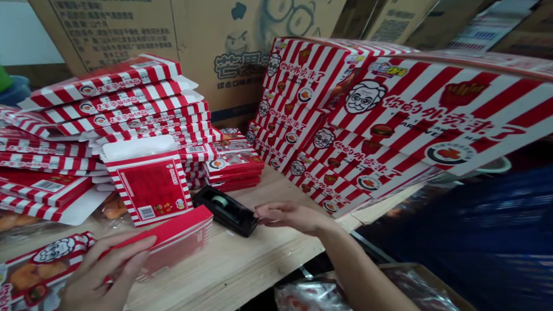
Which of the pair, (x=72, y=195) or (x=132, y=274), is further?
(x=72, y=195)

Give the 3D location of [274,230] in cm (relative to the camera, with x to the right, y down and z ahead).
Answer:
(-0.8, 21.7, 42.9)

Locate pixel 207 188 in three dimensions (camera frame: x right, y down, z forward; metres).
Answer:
(-0.153, 0.099, 0.404)

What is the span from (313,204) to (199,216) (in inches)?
14.74

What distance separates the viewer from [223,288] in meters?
0.31

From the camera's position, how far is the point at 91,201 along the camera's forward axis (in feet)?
0.99

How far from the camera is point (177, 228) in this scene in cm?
19.6

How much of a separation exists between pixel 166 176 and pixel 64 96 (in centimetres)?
22.4

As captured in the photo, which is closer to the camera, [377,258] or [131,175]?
[131,175]

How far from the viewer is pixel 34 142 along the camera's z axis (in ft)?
0.73

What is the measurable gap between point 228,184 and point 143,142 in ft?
0.79

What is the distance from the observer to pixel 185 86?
0.30m

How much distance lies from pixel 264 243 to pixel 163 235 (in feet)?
0.86

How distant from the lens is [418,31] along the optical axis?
2.71 m

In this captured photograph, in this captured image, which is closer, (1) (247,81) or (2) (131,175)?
(2) (131,175)

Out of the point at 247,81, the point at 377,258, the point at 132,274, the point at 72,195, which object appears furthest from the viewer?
the point at 377,258

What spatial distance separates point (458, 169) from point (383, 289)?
22.1 centimetres

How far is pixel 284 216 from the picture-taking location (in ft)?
1.11

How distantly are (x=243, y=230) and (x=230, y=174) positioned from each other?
15.7 cm

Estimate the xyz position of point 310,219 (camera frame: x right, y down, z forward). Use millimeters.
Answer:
(49, 134, 328)

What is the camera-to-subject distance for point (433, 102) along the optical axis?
0.967 ft

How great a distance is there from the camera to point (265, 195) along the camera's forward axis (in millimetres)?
498

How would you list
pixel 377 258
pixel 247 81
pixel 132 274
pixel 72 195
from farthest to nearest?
pixel 377 258 > pixel 247 81 > pixel 72 195 > pixel 132 274
